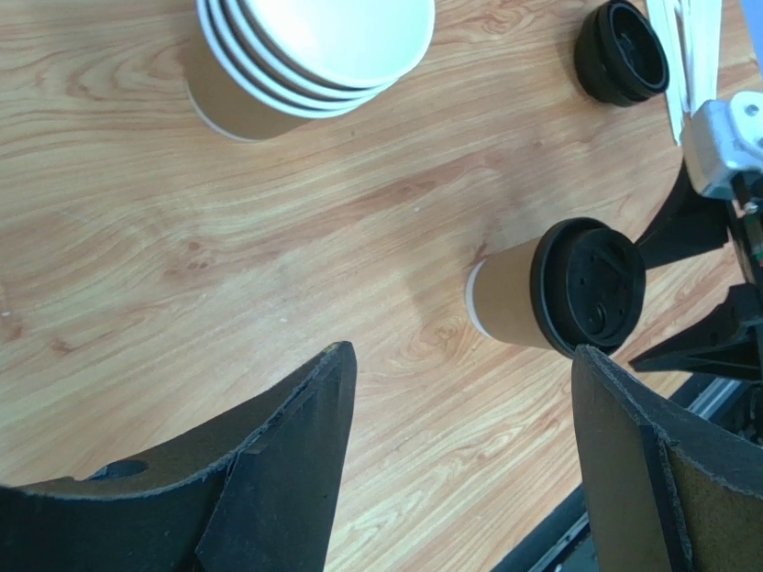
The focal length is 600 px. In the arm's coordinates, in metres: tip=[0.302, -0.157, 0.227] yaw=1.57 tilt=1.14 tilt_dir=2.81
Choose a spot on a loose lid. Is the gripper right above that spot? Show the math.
Loose lid: pixel (622, 50)
Spot straight below the gripper: (235, 371)
Gap right in the picture ~ 0.295 m
Gap up in the picture ~ 0.278 m
Picture right, in the arm's axes = (cos(yaw), sin(yaw)) = (cos(1.57), sin(1.57)) = (0.001, 1.000)
Picture up, in the arm's axes = (-sin(yaw), cos(yaw)) = (-1.000, 0.001)
Move = gap right * picture right + gap up * picture up = 0.295 * (0.001, 1.000) + 0.278 * (-1.000, 0.001) = (-0.278, 0.295) m
Target = tip + move = (0.302, -0.157) + (-0.278, 0.295) = (0.024, 0.138) m
Distance to move = sqrt((-0.278)**2 + 0.295**2) = 0.405 m
Lined up (within 0.02 m)? 0.405 >= 0.02, so no
